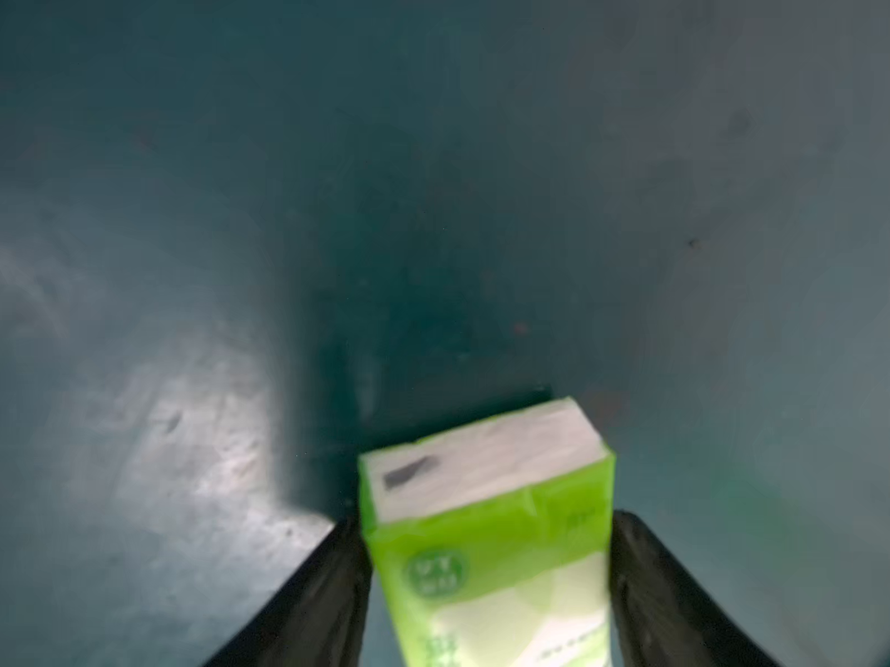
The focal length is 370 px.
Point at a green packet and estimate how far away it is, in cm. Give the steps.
Position in the image: (487, 501)
Edge pixels: (363, 532), (610, 532)
Size in pixels = 610 - 363 = 247 px
Physical size ≈ 5.2 cm
Distance = focal length * physical size / size in pixels = 370 * 5.2 / 247 = 7.8 cm
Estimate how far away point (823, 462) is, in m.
0.146
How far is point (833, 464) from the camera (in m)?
0.149
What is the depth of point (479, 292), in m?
0.084
